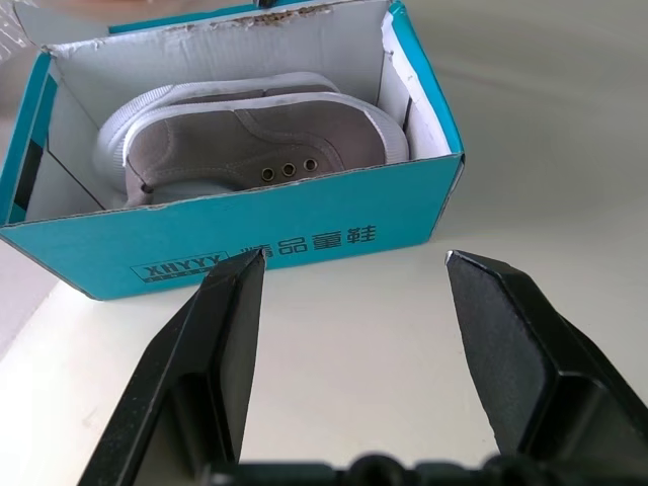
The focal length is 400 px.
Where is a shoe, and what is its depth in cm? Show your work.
Pixel: (261, 142)
Endpoints: (126, 160), (393, 119)
Size in pixels = √((393 - 126)² + (160 - 119)²) = 270 px
Actual size ≈ 14.2 cm
Depth = focal length · actual size / size in pixels = 400 · 14.2 / 270 = 21.0 cm
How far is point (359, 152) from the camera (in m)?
0.216
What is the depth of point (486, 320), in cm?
8.1
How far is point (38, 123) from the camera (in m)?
0.202
